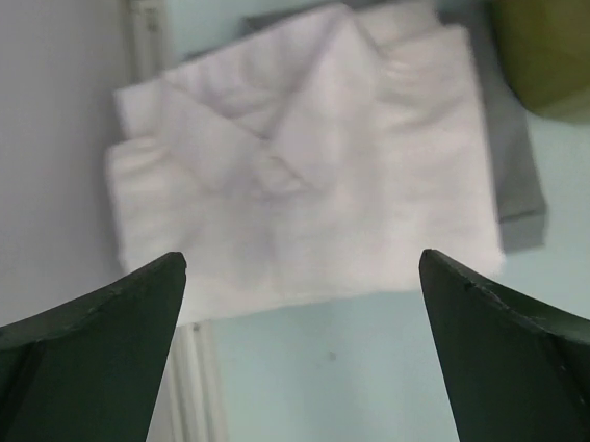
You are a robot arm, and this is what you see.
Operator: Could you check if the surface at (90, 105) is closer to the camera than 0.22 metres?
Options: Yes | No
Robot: No
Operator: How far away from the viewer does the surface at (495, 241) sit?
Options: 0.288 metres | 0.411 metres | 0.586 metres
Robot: 0.288 metres
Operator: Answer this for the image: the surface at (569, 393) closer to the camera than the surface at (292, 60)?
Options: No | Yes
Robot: Yes
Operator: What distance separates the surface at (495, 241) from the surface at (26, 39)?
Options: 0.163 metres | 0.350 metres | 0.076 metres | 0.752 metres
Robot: 0.350 metres
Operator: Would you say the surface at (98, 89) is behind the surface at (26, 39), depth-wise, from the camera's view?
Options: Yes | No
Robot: Yes
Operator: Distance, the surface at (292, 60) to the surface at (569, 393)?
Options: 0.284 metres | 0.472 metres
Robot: 0.284 metres
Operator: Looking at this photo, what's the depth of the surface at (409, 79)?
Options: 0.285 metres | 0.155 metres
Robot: 0.285 metres
